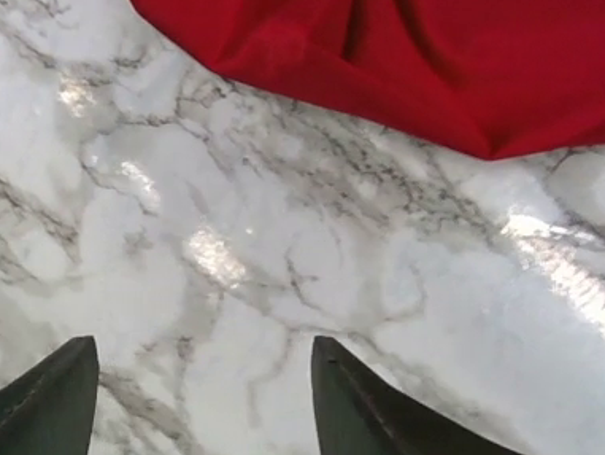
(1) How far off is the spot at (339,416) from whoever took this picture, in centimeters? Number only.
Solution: 11.3
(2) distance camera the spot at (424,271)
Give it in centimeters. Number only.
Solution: 29.7
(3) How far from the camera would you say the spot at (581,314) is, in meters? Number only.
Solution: 0.285
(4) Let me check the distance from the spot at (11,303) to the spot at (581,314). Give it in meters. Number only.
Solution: 0.295
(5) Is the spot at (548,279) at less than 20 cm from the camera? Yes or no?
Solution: no
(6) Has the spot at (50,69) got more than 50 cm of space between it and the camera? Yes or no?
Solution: no
